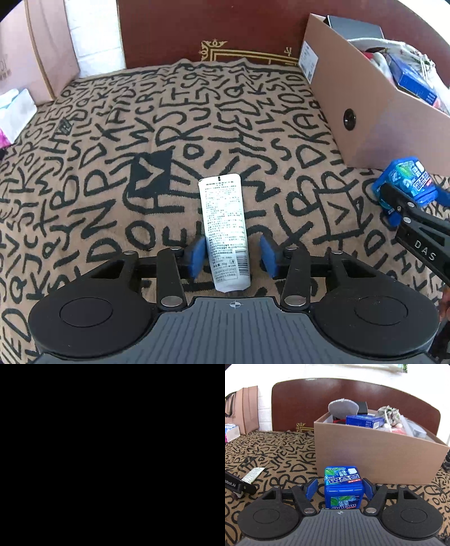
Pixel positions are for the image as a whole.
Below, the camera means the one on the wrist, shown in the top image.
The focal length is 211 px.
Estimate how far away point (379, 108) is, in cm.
15.0
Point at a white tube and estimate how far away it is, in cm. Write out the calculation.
Location: (225, 229)
Edge pixels: (205, 235), (246, 230)
Size in pixels = √((246 − 205)² + (235 − 230)²) = 41 px
True size ≈ 2.8 cm
Distance from the camera = focal length × true size ÷ size in pixels = 211 × 2.8 ÷ 41 = 14.4 cm
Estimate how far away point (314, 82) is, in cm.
28.8
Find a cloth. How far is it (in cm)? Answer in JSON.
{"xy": [140, 126], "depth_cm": 22.3}
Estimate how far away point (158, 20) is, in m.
0.263
